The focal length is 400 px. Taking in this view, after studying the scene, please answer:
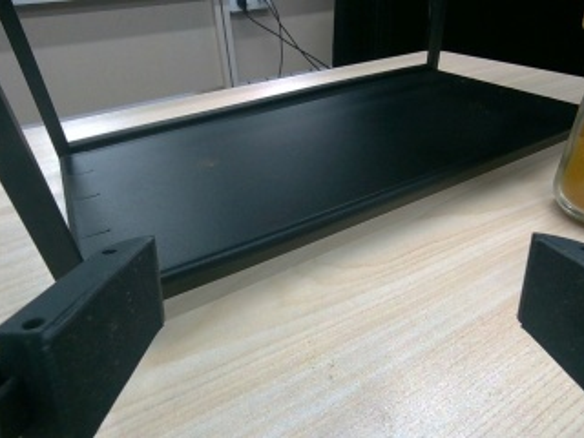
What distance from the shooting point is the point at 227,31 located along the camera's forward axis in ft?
4.535

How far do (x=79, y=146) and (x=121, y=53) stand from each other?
1.157m

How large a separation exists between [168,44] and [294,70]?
20.11 inches

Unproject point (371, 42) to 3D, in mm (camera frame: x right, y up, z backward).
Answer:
(269, 594, -1321)

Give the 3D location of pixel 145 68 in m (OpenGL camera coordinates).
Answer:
(-0.482, 0.496, -1.315)

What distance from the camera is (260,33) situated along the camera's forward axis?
147.1cm

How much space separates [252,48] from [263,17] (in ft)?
0.380

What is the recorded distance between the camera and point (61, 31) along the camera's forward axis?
1162 millimetres

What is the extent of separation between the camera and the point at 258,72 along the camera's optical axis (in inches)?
60.35

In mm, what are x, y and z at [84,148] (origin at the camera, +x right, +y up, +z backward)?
(-143, 49, -278)

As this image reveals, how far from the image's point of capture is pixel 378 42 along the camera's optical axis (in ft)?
4.265

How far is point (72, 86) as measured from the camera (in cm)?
123.3

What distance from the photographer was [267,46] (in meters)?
1.508

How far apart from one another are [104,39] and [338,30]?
2.539 feet

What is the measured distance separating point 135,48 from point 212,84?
0.280 metres

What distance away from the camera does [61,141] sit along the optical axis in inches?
10.86

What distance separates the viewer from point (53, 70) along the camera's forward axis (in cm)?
118.9

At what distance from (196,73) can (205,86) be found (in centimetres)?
5.4
